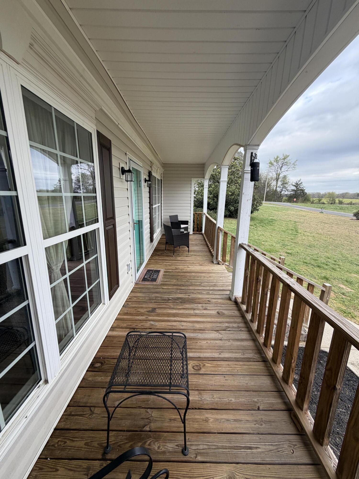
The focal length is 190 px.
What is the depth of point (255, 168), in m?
2.30
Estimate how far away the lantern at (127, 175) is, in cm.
257.3
